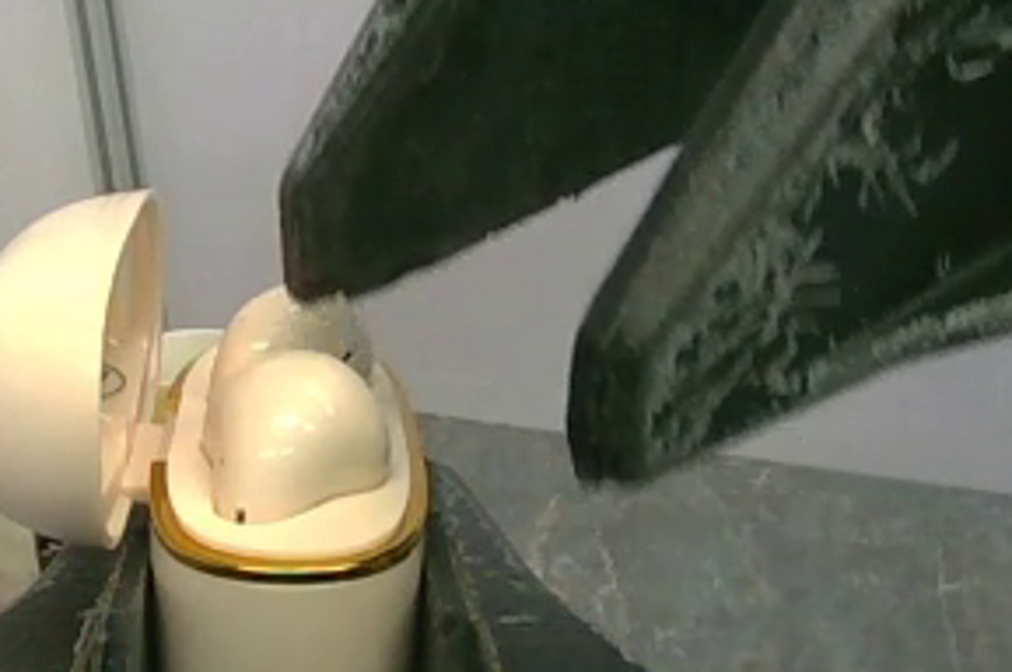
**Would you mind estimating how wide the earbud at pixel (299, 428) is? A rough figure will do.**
16 mm

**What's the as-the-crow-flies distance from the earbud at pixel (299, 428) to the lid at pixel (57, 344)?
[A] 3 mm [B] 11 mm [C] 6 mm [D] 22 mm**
D

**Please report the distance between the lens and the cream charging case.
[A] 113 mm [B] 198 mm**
A

